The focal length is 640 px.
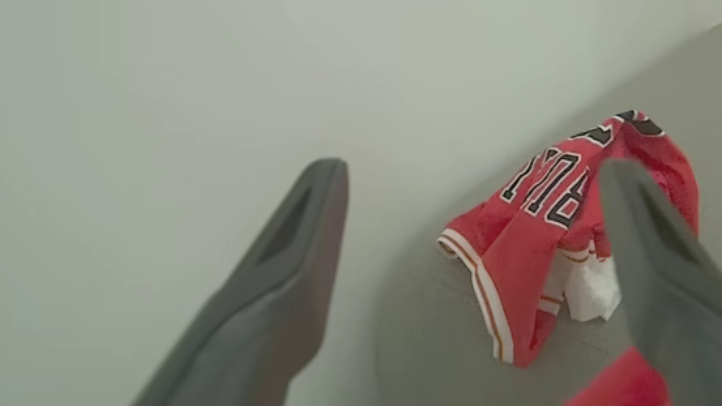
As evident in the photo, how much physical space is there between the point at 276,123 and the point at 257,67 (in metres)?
0.053

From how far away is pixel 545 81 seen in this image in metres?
0.823

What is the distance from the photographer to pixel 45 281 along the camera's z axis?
48.0 cm

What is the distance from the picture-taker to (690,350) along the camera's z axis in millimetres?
71

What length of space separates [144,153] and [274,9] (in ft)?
0.483

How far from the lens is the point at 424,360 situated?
0.613 m

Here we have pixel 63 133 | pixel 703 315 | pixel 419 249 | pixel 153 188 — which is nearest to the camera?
pixel 703 315

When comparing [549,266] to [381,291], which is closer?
[549,266]

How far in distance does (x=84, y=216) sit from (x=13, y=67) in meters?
0.112

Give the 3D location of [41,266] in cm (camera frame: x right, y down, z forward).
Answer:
(-20.6, 3.9, 47.5)

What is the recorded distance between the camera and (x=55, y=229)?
0.473 metres

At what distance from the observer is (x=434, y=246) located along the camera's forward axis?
2.013 feet

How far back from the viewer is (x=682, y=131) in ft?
2.193

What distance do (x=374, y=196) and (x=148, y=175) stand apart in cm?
23.9

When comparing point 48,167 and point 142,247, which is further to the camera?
point 142,247

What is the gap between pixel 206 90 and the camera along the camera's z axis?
1.667ft

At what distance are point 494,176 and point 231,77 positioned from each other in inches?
15.21

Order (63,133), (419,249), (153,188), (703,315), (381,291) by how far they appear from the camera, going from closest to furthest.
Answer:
(703,315) → (63,133) → (153,188) → (419,249) → (381,291)

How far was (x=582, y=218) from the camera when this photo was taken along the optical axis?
442 mm

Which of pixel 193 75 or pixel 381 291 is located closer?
pixel 193 75

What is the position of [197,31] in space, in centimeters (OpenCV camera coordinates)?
(-11.9, -12.6, 48.7)

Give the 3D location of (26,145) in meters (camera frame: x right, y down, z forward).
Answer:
(-0.206, -0.038, 0.441)

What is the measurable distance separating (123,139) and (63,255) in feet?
0.281
